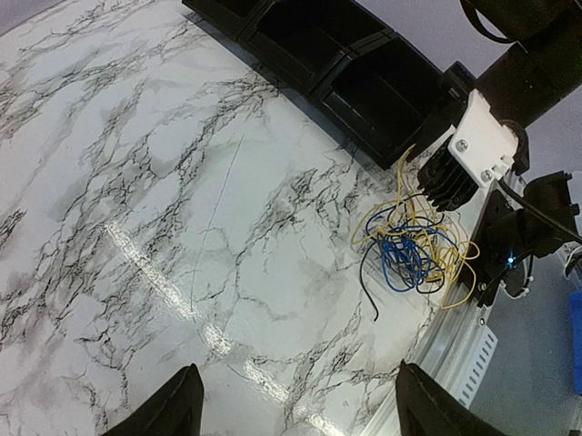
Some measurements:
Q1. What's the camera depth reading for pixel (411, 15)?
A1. 42.8 cm

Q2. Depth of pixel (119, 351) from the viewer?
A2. 21.1 cm

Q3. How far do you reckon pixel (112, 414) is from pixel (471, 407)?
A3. 39.7 cm

